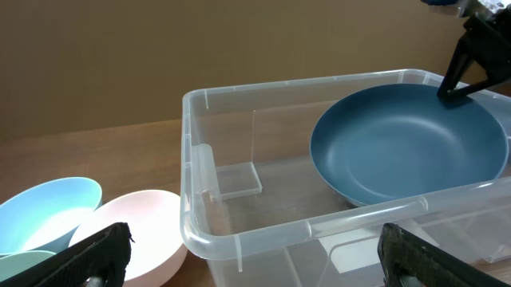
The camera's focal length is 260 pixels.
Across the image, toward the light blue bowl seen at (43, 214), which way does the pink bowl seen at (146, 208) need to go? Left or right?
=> left
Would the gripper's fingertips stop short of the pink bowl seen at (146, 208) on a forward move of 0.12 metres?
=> Yes.
